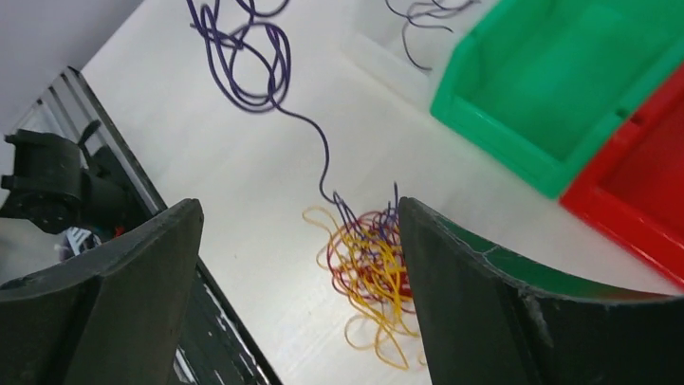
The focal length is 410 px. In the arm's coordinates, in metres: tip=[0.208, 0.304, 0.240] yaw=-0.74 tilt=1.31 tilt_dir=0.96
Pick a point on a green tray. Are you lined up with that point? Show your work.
Green tray: at (592, 29)
Spot straight below the gripper: (412, 275)
Error right in the image ≈ 0.174 m
Error up in the image ≈ 0.197 m
Image right, in the arm's axes = (cos(yaw), sin(yaw)) = (cos(-0.74), sin(-0.74)) = (0.738, -0.674)
Image up, in the arm's axes = (-sin(yaw), cos(yaw)) = (0.674, 0.738)
Move = error right × image right + error up × image up = 0.174 × (0.738, -0.674) + 0.197 × (0.674, 0.738) = (0.261, 0.028) m
Goal = tip + move = (0.208, 0.304) + (0.261, 0.028) = (0.469, 0.332) m
Length of the move = √(0.261² + 0.028²) = 0.262 m
Lined up (within 0.02 m)? 0.262 ≥ 0.02, so no
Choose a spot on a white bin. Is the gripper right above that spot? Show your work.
White bin: at (372, 55)
Spot straight below the gripper: (412, 275)
Error right in the image ≈ -0.011 m
Error up in the image ≈ 0.201 m
Image right, in the arm's axes = (cos(yaw), sin(yaw)) = (cos(-0.74), sin(-0.74)) = (0.738, -0.674)
Image up, in the arm's axes = (-sin(yaw), cos(yaw)) = (0.674, 0.738)
Move = error right × image right + error up × image up = -0.011 × (0.738, -0.674) + 0.201 × (0.674, 0.738) = (0.127, 0.156) m
Goal = tip + move = (0.208, 0.304) + (0.127, 0.156) = (0.335, 0.460) m
Length of the move = √(0.127² + 0.156²) = 0.201 m
Lined up (within 0.02 m)? 0.201 ≥ 0.02, so no
